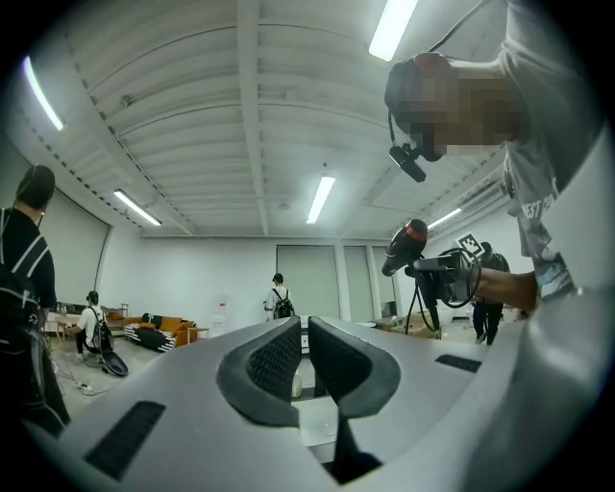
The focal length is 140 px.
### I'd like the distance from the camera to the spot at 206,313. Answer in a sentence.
The depth is 2.66 m.

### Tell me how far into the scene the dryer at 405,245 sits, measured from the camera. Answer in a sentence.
The camera is 0.31 m from the dryer at 405,245.

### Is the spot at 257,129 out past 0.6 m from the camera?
yes

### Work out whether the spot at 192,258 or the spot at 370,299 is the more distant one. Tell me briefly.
The spot at 370,299, by depth.

